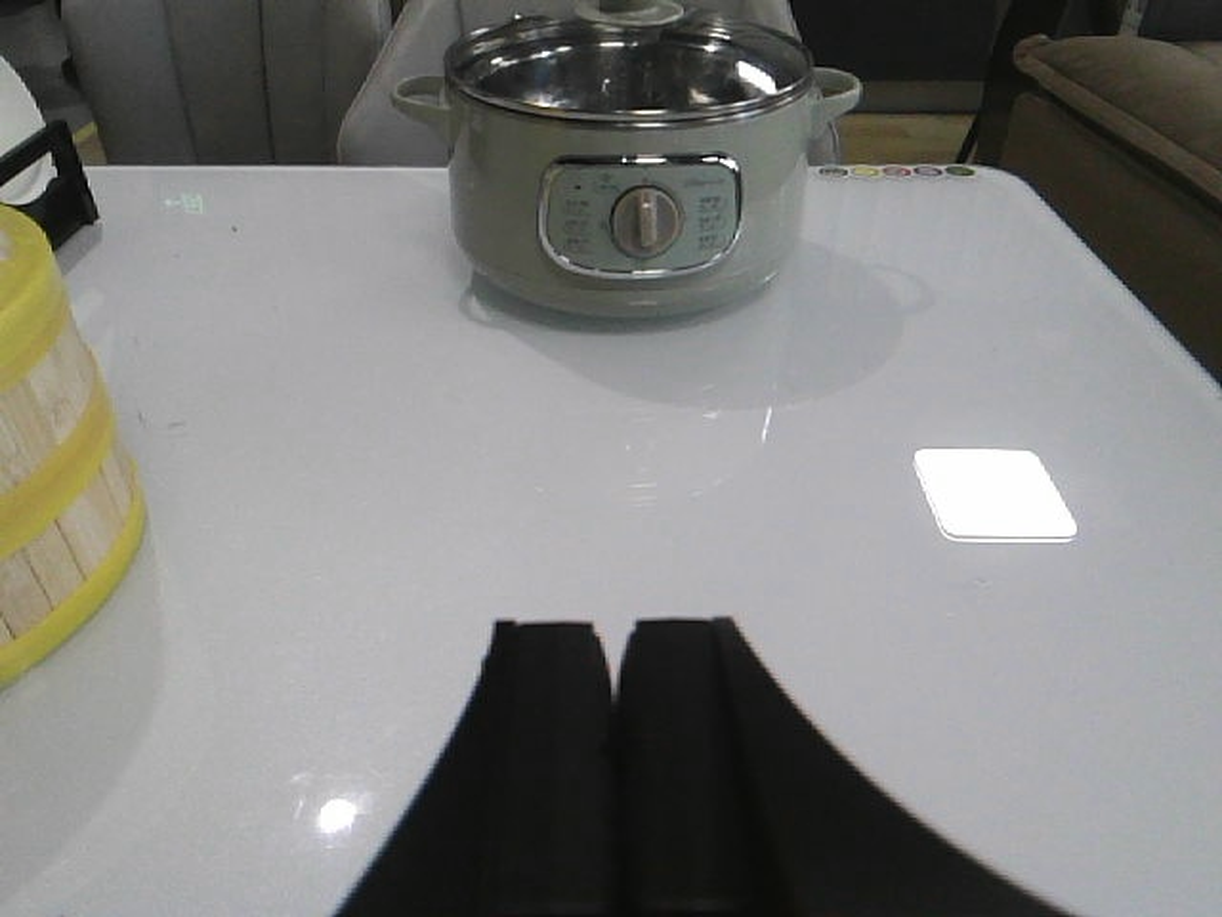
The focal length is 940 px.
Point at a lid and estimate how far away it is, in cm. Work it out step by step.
Pixel: (757, 62)
Edge pixels: (448, 75), (812, 62)
Size in the image = √((812 − 448)² + (75 − 62)²) = 364 px
Real size ≈ 23.3 cm
Distance = focal length × real size / size in the image = 940 × 23.3 / 364 = 60.2 cm
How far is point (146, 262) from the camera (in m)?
0.69
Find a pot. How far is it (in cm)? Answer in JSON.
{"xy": [631, 153], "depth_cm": 53.2}
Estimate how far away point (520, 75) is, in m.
0.63
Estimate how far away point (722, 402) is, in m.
0.55
